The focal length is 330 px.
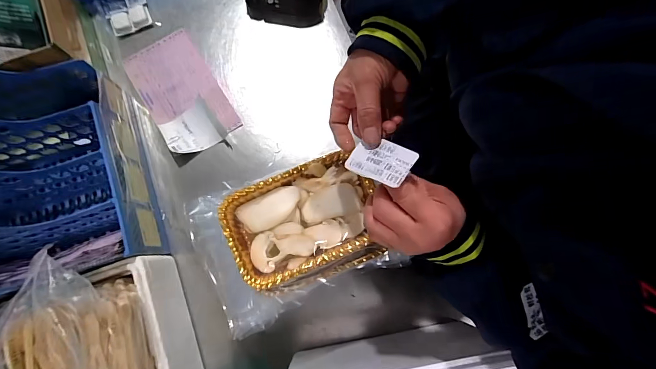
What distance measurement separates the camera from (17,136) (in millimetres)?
505

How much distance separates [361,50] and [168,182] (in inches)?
17.81

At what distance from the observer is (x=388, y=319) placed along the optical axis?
0.551 m

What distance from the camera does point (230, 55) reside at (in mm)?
654

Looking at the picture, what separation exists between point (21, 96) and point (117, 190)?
10.03 inches

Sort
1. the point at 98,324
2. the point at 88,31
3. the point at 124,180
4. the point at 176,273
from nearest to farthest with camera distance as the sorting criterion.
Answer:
the point at 98,324 → the point at 124,180 → the point at 176,273 → the point at 88,31

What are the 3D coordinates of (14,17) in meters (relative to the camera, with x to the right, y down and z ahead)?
(-0.487, -0.259, 0.508)

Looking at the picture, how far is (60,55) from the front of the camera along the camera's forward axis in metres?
0.507

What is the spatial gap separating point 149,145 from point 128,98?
0.354ft

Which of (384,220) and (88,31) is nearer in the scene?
(384,220)

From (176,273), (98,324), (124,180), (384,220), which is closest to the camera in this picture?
(384,220)

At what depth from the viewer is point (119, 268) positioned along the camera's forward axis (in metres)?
0.459

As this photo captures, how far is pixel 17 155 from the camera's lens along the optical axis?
0.552m

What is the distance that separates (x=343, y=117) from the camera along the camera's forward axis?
0.339m

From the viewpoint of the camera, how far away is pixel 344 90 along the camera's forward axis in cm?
32.4

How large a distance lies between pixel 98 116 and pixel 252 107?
0.820ft

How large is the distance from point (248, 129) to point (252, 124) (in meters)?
0.013

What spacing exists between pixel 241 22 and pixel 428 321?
0.674 m

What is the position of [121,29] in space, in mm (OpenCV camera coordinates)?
(-408, -306, 646)

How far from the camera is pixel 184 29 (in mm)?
649

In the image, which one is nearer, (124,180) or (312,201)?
(312,201)

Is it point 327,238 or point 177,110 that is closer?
point 327,238

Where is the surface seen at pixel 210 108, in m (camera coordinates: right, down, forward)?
(-0.222, -0.144, 0.616)
